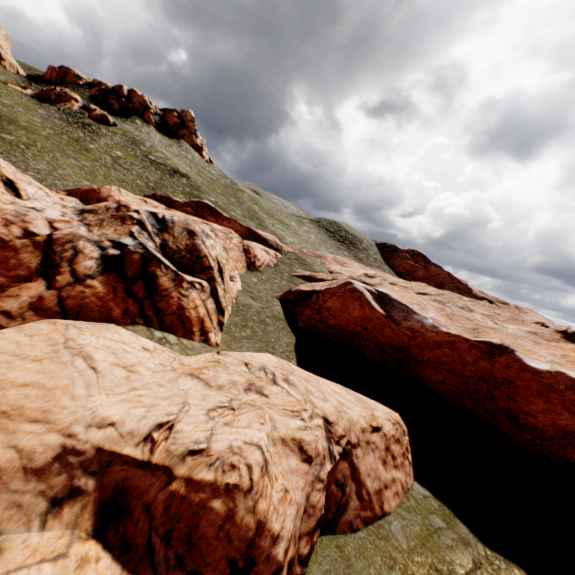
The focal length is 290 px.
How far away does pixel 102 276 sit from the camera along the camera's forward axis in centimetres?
1381

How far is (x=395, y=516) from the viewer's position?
1312 centimetres

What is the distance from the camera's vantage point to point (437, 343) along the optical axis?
68.5 feet

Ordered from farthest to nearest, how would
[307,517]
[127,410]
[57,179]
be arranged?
[57,179]
[307,517]
[127,410]

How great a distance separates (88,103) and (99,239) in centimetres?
5535

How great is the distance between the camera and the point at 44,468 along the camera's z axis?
7.35m

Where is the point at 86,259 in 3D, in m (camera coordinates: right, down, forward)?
(-9.41, -1.29, 13.61)

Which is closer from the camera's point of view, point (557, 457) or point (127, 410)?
point (127, 410)

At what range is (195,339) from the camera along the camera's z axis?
17039 millimetres

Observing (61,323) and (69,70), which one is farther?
(69,70)

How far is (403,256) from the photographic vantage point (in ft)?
217

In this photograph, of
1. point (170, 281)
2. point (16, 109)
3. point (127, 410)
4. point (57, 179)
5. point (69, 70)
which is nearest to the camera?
point (127, 410)

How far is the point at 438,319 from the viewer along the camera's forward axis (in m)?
22.1

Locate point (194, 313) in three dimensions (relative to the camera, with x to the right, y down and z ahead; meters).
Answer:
(-5.51, 1.54, 17.22)

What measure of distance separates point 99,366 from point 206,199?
38.6 metres

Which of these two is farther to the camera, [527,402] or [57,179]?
[57,179]

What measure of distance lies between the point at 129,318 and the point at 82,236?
456 cm

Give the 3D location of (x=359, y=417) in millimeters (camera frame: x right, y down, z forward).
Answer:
(3543, 6389, 14210)

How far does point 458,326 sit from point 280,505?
75.7 ft

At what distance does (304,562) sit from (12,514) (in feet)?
26.4

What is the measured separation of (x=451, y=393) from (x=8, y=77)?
7606cm

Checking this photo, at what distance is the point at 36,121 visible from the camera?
124 feet

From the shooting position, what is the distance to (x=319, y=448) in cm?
1078
